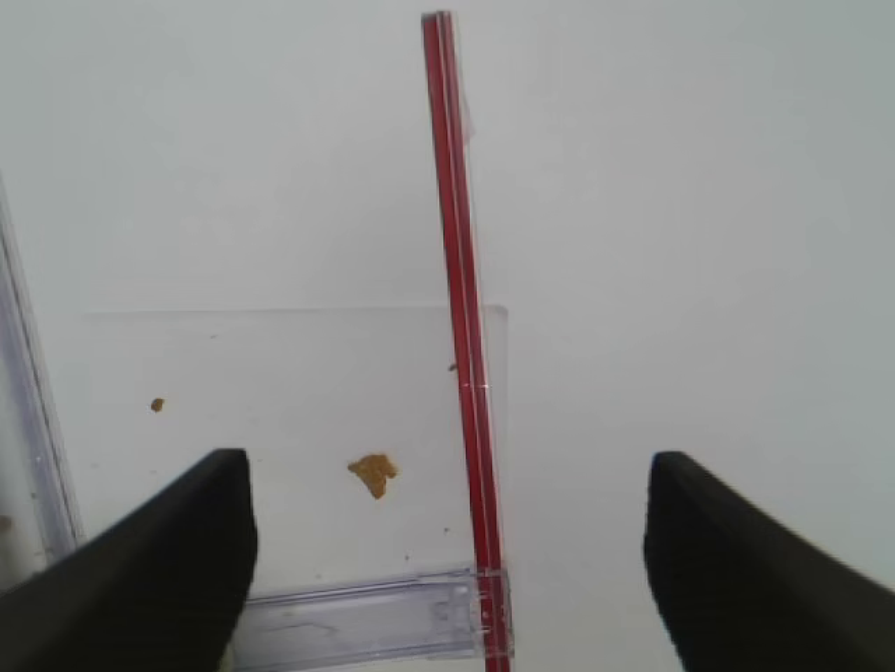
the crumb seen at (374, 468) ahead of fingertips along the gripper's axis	12.7 cm.
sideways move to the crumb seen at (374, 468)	2.9 cm left.
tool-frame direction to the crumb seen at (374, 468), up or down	Down.
